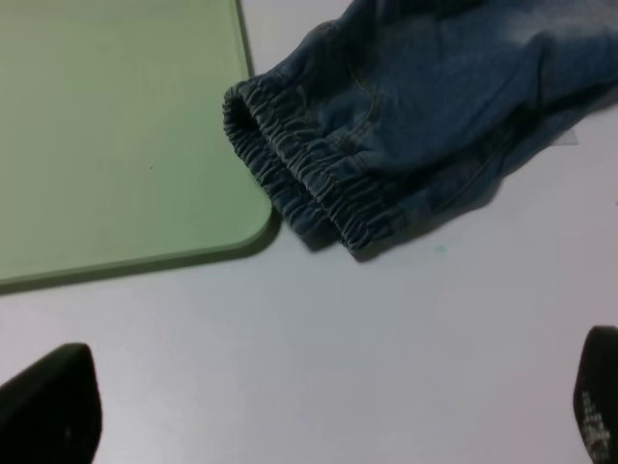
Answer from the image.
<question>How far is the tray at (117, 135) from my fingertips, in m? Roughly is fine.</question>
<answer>Roughly 0.26 m.</answer>
